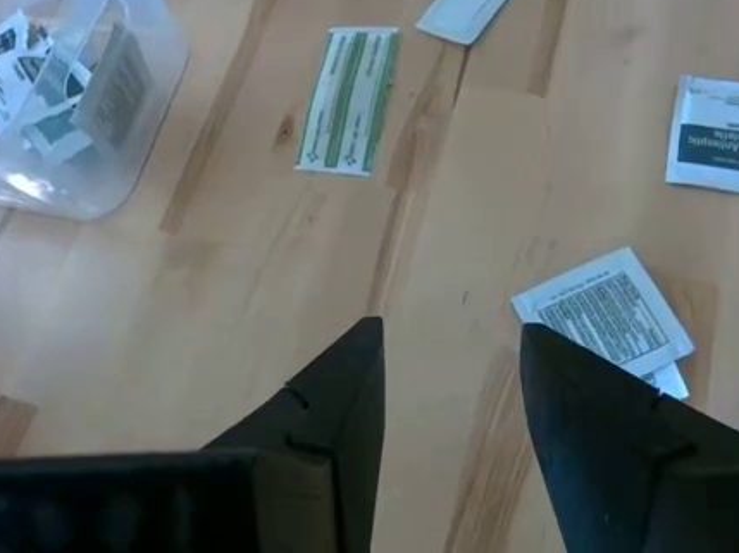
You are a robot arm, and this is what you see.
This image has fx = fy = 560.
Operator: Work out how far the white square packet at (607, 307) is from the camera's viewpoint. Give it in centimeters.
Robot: I'd say 23.3 centimeters.
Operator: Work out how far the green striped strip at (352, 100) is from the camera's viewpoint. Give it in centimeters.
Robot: I'd say 29.1 centimeters.
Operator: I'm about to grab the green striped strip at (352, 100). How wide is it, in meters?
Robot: Somewhere near 0.041 meters.
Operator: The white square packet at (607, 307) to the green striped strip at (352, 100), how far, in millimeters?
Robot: Roughly 162 millimeters in a straight line.
